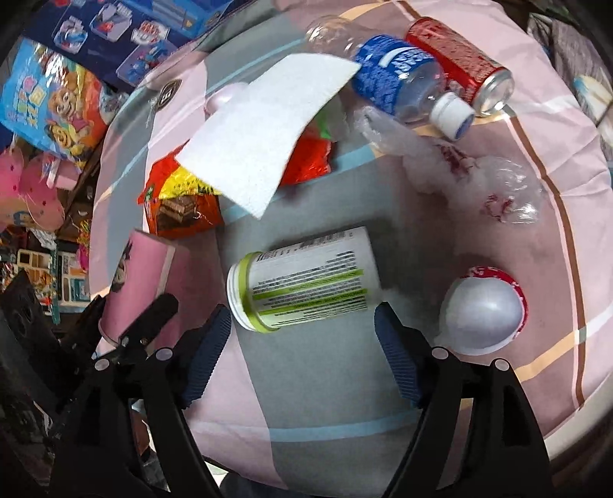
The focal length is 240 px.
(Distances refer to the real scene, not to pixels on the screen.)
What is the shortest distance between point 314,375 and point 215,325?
10.0 cm

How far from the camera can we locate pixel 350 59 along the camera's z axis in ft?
0.42

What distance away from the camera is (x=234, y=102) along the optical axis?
170 millimetres

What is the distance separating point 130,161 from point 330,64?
39.9 centimetres

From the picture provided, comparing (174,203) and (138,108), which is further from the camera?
(138,108)

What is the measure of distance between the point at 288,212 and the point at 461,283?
0.14 metres

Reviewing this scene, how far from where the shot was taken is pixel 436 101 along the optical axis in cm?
11.2

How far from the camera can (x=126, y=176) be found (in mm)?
326

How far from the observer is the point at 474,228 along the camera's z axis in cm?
13.1

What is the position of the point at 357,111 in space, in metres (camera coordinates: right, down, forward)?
(0.041, -0.101, 0.152)

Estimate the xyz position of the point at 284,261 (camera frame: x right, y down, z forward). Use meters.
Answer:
(-0.010, 0.008, 0.128)

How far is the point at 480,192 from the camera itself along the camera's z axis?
10.4 centimetres

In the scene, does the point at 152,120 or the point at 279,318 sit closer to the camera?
the point at 279,318

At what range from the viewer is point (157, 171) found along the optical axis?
7.84 inches

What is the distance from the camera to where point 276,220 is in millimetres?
188

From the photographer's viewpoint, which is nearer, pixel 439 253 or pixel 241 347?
pixel 439 253

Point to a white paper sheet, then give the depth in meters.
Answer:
[260, 126], 0.145 meters

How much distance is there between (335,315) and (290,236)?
78 millimetres

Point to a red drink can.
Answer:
[456, 58]
